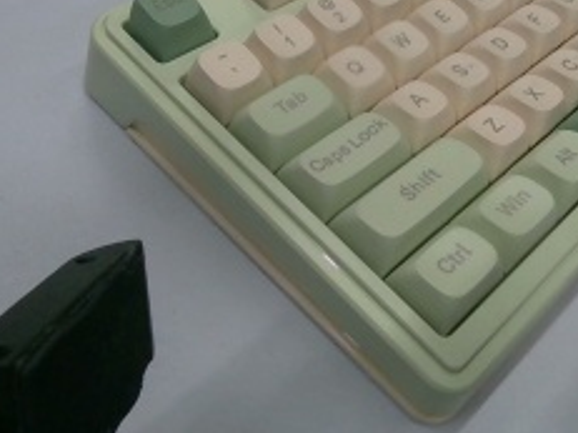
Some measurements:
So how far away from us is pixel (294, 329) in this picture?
0.14 m
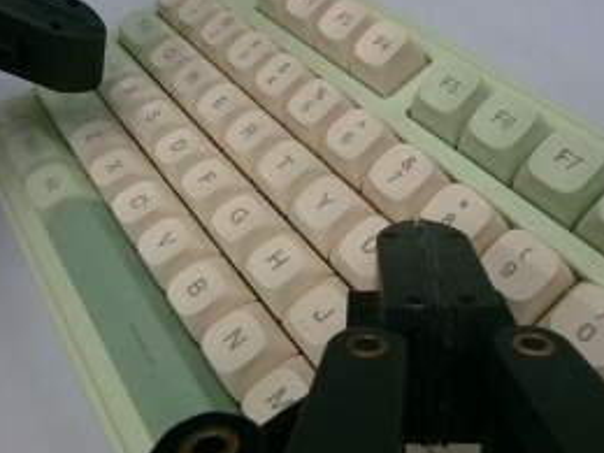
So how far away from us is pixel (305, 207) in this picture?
0.13 m
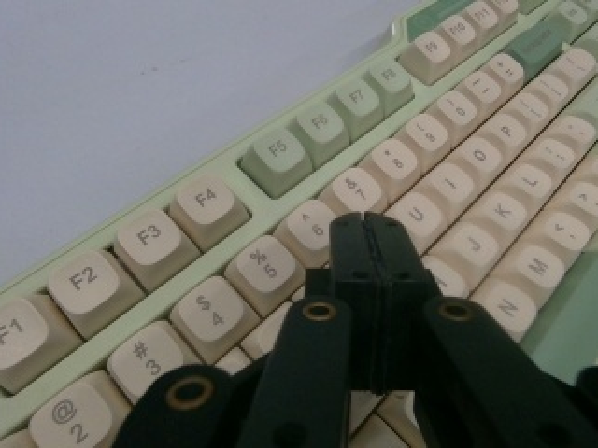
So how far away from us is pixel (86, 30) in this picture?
0.22 m
